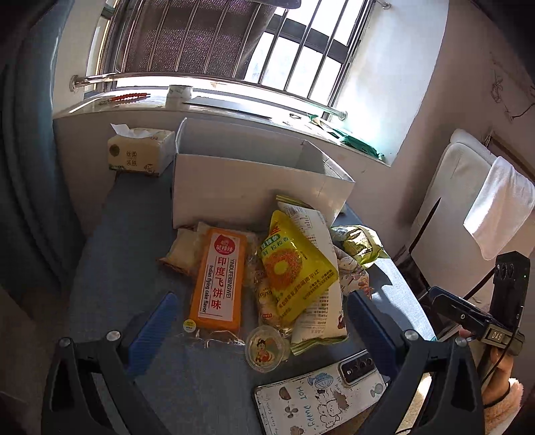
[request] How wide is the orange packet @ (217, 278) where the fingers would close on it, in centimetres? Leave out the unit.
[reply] 5
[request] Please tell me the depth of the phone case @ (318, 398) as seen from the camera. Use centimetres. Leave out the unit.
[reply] 15
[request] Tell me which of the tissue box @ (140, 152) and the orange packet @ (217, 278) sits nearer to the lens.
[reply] orange packet
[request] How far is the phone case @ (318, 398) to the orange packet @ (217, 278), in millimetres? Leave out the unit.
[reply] 173
